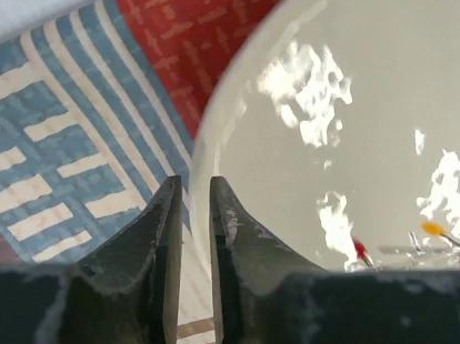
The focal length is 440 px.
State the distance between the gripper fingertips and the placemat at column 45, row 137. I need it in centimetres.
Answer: Distance is 7.9 cm.
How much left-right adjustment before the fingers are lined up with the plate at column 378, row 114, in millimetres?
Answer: Looks like 74 mm right.
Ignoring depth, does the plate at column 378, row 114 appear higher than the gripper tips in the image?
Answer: Yes.
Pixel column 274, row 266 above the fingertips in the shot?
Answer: No.
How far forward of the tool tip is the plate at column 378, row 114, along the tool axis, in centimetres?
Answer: About 3.3 cm along the axis.
